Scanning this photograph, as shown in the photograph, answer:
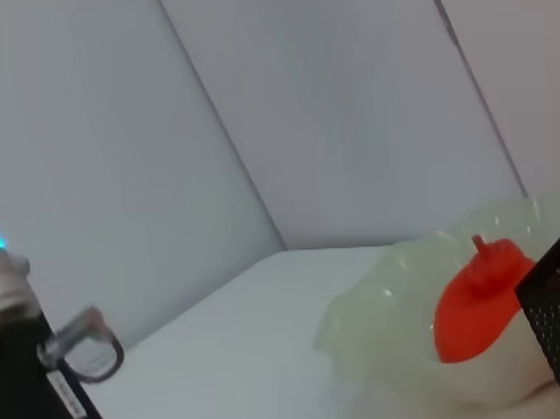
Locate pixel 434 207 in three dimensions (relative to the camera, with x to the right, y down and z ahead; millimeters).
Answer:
(132, -1, 829)

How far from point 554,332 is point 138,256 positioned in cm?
66.2

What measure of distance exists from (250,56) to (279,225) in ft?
0.704

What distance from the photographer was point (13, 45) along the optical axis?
3.057 feet

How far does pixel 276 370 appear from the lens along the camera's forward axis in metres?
0.736

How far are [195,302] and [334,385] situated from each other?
0.388 meters

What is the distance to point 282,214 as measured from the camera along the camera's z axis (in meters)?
1.045

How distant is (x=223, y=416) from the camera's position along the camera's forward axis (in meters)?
0.697

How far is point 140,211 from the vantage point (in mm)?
1000

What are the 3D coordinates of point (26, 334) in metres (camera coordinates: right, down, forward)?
(-0.093, 0.046, 0.348)

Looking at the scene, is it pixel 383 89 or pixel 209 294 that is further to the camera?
pixel 209 294

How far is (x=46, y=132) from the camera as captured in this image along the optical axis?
0.947 meters

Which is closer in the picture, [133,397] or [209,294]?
[133,397]

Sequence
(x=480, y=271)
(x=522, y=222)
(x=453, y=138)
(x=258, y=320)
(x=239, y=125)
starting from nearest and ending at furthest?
(x=480, y=271)
(x=522, y=222)
(x=453, y=138)
(x=258, y=320)
(x=239, y=125)

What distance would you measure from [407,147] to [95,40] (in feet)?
1.179

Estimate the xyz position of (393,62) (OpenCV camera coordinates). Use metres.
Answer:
(0.091, -0.118, 0.774)

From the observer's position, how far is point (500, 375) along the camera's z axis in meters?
0.501

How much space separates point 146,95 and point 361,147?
264 millimetres

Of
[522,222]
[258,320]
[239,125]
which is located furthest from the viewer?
[239,125]

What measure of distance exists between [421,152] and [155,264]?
1.109 ft

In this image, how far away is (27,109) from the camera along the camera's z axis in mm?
938

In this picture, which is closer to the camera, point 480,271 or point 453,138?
point 480,271

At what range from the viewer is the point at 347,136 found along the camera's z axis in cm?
87.6
